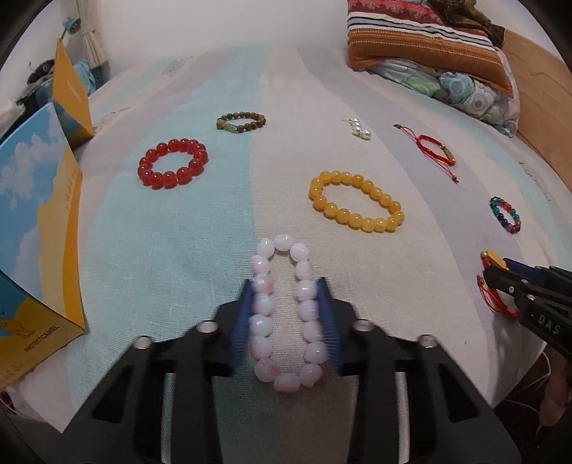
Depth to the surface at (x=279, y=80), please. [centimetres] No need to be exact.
42 cm or so.
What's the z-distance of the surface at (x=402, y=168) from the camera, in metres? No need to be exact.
Roughly 0.20 m.
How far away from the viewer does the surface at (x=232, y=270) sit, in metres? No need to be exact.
Somewhere near 0.13 m.
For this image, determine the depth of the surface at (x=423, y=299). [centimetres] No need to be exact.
Depth: 12 cm.
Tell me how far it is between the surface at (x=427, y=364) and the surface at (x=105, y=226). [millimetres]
224 mm or so.
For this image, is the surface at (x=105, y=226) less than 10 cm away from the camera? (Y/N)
N
